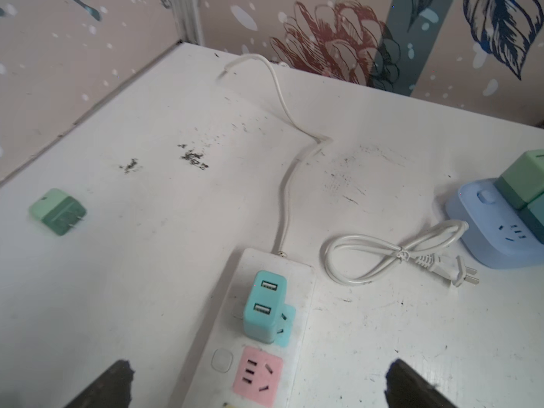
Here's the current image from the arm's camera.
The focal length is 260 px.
Q1. After rotating the frame by 180°, which direction from the blue socket hub at 512,238, left or right, would you look to find the teal plug at 265,307?
A) left
B) right
A1. B

Q2. If you extend the line from the teal plug at 265,307 through the blue socket hub at 512,238 beyond the blue socket hub at 512,238, does it keep heading right or left horizontally?
A) right
B) left
A2. A

Q3. In the camera image, does the white power strip at 301,279 fail to be on the gripper's left?
A) no
B) yes
A3. B

